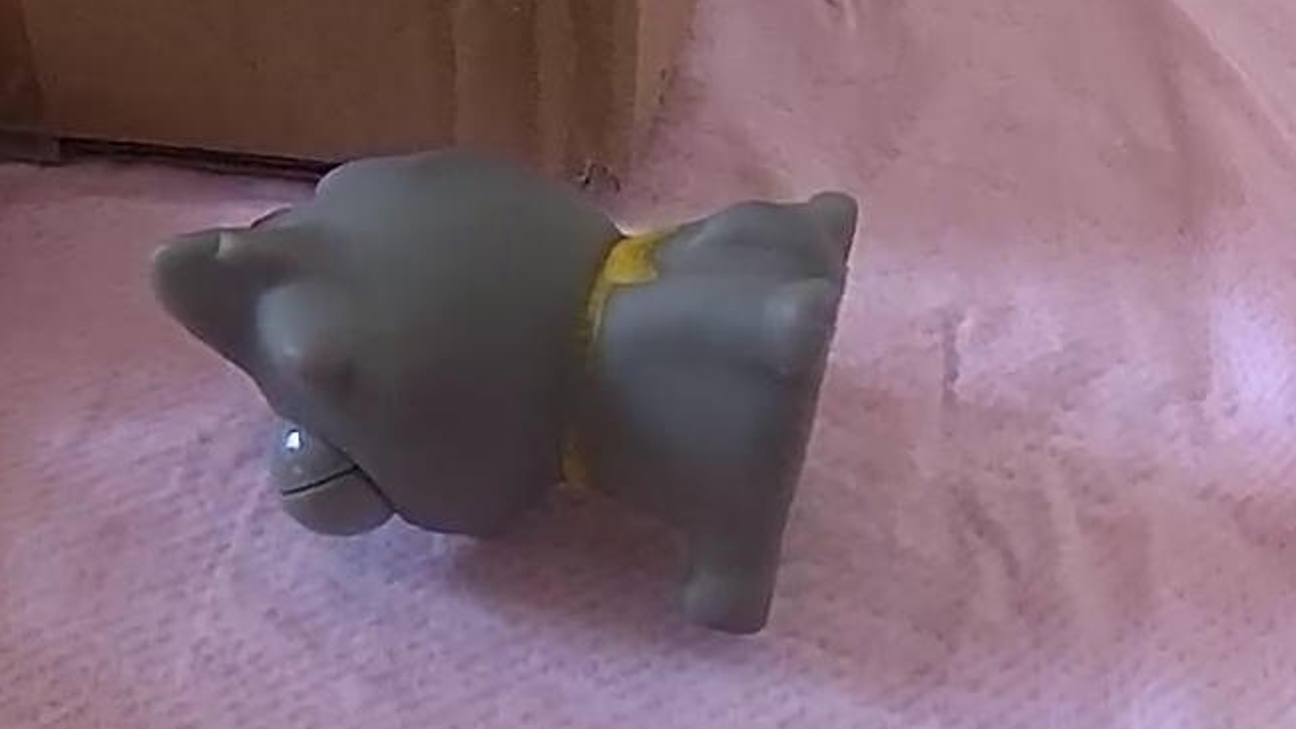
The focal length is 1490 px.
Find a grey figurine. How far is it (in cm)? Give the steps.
Location: (520, 357)
Endpoints: (152, 263), (814, 420)
Size in pixels = √((814 - 152)² + (420 - 263)²) = 680 px
Real size ≈ 7.3 cm
Depth = focal length × real size / size in pixels = 1490 × 7.3 / 680 = 16.0 cm
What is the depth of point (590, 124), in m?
0.213
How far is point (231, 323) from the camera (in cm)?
15.8
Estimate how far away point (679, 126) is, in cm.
24.6
